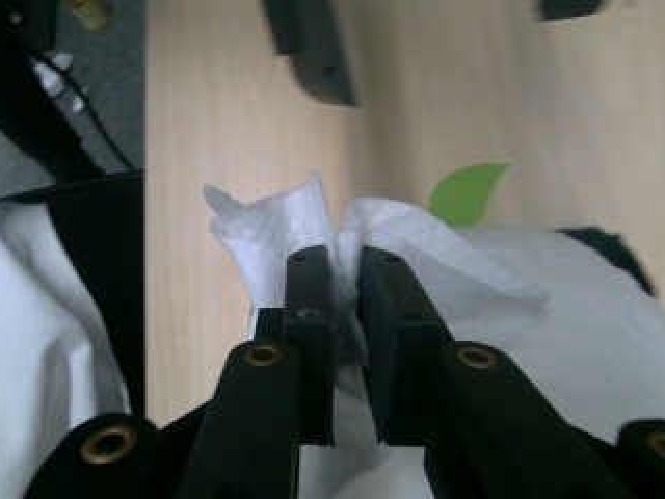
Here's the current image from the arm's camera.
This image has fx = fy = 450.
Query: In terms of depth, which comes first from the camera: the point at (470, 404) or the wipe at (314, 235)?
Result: The point at (470, 404)
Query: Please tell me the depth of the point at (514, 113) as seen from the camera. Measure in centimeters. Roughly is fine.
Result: 23 centimeters
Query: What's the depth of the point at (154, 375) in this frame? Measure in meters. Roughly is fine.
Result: 0.21 meters
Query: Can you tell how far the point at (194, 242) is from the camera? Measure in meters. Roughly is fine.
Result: 0.23 meters
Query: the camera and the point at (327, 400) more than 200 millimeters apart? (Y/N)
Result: N
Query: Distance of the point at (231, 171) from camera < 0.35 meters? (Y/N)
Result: Y
